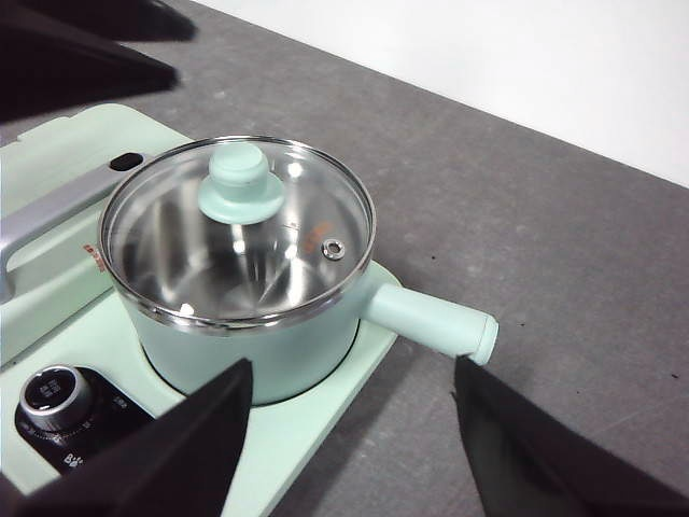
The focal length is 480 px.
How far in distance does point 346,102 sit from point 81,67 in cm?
55.9

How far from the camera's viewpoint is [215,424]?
0.096 m

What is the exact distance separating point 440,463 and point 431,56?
549 millimetres

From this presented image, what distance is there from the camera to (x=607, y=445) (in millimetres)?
360

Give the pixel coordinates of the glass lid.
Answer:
[312, 215]

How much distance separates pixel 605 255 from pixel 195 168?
0.405m

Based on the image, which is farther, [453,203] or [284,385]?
[453,203]

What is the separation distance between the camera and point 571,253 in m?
0.496

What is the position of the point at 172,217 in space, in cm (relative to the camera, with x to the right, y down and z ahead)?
(-11.0, -2.4, 29.6)

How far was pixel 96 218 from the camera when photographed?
345mm

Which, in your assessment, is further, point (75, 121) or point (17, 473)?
point (75, 121)

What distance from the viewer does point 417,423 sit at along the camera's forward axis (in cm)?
36.1

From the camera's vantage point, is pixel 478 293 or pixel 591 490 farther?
pixel 478 293

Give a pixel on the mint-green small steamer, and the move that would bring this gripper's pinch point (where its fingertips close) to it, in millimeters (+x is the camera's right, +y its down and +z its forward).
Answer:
(269, 344), offset (-44, 16, 130)

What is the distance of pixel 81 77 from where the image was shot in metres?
0.137

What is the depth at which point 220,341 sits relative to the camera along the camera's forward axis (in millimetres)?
245

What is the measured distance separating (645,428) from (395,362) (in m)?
0.195

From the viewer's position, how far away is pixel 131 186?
0.296 metres

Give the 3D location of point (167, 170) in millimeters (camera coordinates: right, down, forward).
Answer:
(-121, -56, 317)
